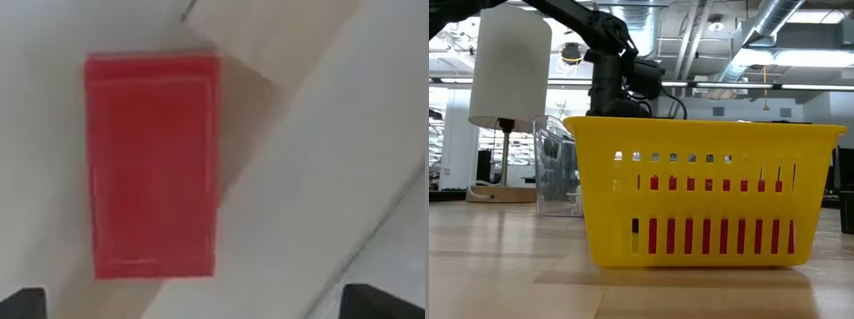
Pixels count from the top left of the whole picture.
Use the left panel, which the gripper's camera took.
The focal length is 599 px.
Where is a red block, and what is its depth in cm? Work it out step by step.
Location: (151, 162)
Edges: (152, 54), (152, 279)
Size in pixels = 279 - 54 = 225 px
Physical size ~ 6.5 cm
Depth = focal length * physical size / size in pixels = 599 * 6.5 / 225 = 17.3 cm
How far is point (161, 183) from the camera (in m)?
0.168
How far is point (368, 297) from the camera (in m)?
0.098
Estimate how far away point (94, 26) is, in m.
0.164
